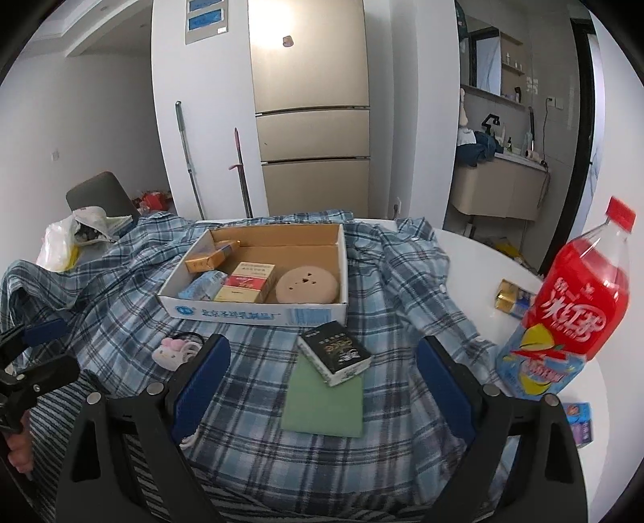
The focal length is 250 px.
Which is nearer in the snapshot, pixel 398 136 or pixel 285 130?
pixel 285 130

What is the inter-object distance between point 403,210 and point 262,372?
1391 millimetres

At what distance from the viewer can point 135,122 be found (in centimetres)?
209.8

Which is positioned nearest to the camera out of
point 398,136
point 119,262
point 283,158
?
point 119,262

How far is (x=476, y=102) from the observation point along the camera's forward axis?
3.888ft

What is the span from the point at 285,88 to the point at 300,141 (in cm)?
26.7

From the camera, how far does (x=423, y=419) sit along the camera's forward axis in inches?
6.61

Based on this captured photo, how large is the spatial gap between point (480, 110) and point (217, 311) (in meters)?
1.96

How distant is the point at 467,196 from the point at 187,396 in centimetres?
154.6

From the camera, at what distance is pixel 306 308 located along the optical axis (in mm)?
260

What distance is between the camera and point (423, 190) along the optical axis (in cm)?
123.9

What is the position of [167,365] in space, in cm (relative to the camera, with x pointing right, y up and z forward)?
(-16.6, -10.4, 21.6)

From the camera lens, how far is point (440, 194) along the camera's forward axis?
48.86 inches

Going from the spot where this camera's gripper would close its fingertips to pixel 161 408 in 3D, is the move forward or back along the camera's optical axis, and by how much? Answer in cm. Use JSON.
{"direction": "back", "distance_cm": 7.1}

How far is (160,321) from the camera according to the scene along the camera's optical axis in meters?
0.28

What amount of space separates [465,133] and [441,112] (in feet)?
0.63

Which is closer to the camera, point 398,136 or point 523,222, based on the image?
point 398,136

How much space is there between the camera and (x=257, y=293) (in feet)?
0.97

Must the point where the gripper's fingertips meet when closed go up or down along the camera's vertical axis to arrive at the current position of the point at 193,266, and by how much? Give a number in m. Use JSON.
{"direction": "up", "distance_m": 0.040}

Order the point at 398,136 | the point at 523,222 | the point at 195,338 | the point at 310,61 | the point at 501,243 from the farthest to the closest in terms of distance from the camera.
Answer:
the point at 501,243 > the point at 523,222 > the point at 398,136 > the point at 310,61 > the point at 195,338

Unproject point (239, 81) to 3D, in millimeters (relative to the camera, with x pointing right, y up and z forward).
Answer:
(-529, 1212, 1201)

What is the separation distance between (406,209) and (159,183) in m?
3.30

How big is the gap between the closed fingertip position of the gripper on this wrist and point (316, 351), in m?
0.10

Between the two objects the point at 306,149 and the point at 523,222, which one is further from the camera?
the point at 523,222

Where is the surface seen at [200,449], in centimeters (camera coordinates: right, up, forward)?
(-10.9, -16.4, 16.0)

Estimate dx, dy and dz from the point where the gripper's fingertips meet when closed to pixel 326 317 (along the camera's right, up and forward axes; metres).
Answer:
(0.005, -0.017, 0.139)

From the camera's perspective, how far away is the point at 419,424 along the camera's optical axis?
0.547 feet
